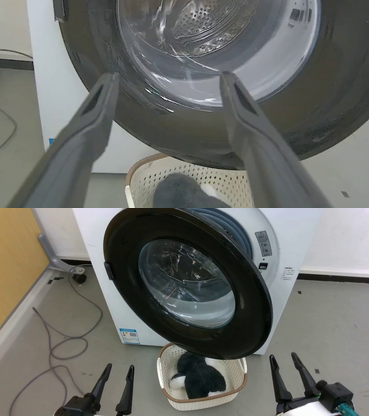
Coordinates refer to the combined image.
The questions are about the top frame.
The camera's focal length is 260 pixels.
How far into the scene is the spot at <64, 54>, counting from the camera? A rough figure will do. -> Approx. 47 centimetres
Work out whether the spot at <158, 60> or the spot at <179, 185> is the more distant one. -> The spot at <179, 185>
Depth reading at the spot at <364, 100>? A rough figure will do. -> Approx. 35 centimetres
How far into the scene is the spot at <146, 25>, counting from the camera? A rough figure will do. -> Approx. 48 centimetres
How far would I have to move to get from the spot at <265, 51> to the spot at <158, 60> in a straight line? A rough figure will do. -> Approx. 21 centimetres
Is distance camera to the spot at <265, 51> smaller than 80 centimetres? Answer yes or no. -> Yes
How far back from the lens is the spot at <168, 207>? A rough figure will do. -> Approx. 57 centimetres
